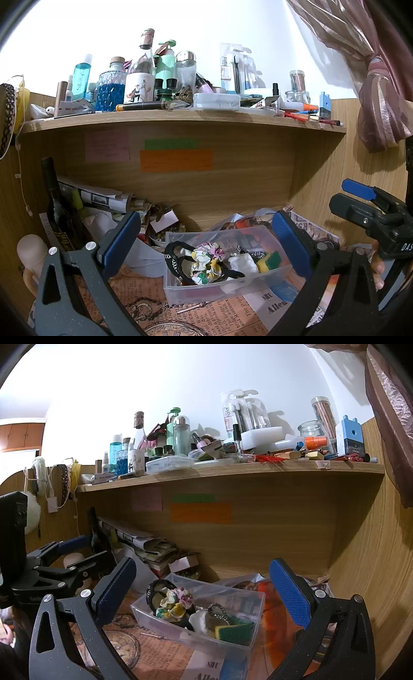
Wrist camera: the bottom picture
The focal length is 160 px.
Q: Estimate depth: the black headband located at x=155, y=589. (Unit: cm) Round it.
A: About 32 cm from the camera.
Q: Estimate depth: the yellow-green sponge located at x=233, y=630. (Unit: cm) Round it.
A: About 23 cm from the camera.
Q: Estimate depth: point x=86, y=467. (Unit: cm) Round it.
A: About 43 cm from the camera.
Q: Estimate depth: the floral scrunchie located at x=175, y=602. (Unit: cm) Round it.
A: About 29 cm from the camera.
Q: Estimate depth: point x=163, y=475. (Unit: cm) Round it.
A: About 26 cm from the camera.
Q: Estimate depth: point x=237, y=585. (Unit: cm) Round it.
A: About 46 cm from the camera.
